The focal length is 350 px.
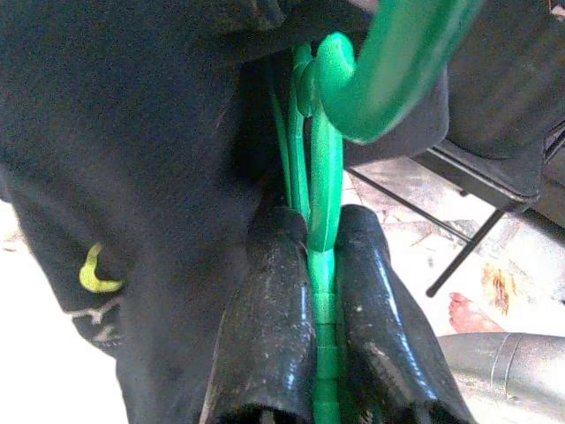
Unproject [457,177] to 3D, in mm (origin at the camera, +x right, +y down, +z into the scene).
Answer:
(351, -74, 701)

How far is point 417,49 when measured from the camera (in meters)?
0.064

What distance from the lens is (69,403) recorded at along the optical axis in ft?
2.216

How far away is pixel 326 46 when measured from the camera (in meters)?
0.076

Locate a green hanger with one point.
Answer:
(324, 185)

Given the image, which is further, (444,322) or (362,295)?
(444,322)

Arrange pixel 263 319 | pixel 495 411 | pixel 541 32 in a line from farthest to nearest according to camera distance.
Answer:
pixel 541 32
pixel 495 411
pixel 263 319

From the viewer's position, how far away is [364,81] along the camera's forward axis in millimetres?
69

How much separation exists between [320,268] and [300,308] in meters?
0.015

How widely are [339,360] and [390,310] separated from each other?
0.56 inches

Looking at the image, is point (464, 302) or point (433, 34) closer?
point (433, 34)

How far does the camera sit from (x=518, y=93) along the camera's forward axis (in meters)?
0.601

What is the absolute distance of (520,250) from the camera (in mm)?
1081

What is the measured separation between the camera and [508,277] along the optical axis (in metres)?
1.021

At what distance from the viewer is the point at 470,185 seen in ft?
2.294

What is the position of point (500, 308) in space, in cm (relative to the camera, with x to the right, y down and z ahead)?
(60.4, 26.1, 96.6)

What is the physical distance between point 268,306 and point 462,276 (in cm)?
107.7

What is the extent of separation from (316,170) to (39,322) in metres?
0.861
